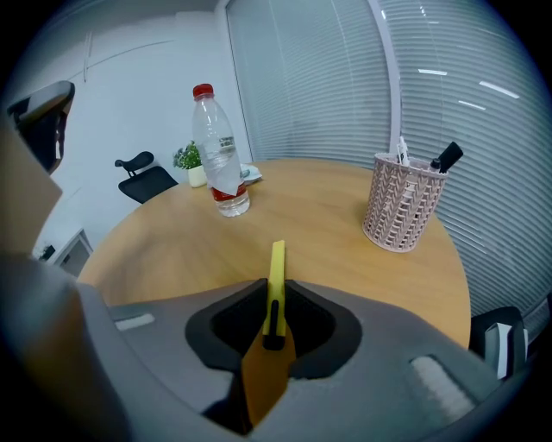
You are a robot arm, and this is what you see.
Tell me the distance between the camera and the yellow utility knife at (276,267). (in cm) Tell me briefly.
12.7cm from the camera.
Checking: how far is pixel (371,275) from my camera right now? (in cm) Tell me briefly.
Around 10.8cm.
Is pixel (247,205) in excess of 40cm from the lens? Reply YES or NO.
NO
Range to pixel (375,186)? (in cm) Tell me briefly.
12.2cm, roughly.
